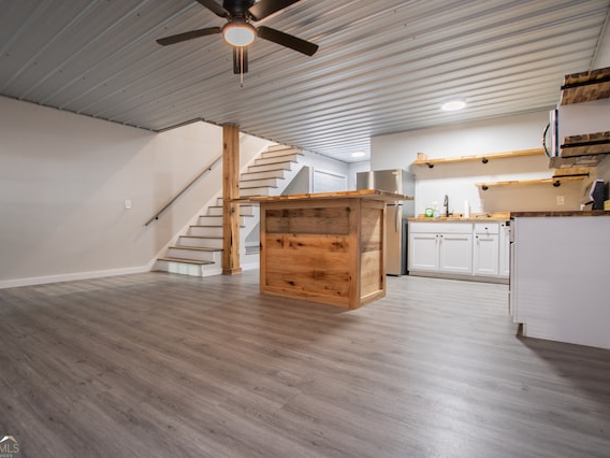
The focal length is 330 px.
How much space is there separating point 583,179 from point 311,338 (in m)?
4.49

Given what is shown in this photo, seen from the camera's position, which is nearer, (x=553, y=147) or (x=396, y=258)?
(x=553, y=147)

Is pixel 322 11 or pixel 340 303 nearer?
pixel 322 11

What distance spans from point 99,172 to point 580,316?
596 centimetres

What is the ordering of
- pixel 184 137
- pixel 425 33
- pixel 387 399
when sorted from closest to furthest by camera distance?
pixel 387 399 < pixel 425 33 < pixel 184 137

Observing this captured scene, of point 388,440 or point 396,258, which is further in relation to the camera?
point 396,258

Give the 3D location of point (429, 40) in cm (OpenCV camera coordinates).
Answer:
(112, -171, 300)

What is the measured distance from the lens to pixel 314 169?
8220 mm

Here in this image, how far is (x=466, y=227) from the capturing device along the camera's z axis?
485 centimetres

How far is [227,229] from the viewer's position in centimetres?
540

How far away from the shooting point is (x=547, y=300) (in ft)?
7.89

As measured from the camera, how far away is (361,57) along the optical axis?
3337 mm

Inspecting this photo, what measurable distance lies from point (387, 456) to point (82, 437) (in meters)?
1.15

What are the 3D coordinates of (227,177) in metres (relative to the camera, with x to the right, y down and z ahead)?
(-1.32, -0.86, 5.49)

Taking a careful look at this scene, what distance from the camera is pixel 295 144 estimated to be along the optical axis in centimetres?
727

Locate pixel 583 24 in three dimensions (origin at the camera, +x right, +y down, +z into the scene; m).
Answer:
(2.29, -1.69, 2.77)

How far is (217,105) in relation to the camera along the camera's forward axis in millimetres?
4717

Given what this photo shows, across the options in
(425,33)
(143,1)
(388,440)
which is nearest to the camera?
(388,440)

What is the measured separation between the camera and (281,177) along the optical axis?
6.52m

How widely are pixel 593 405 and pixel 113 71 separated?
468 cm

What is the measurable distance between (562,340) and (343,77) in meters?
3.25

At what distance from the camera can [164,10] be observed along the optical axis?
2.54 meters

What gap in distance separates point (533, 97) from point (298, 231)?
11.8 ft
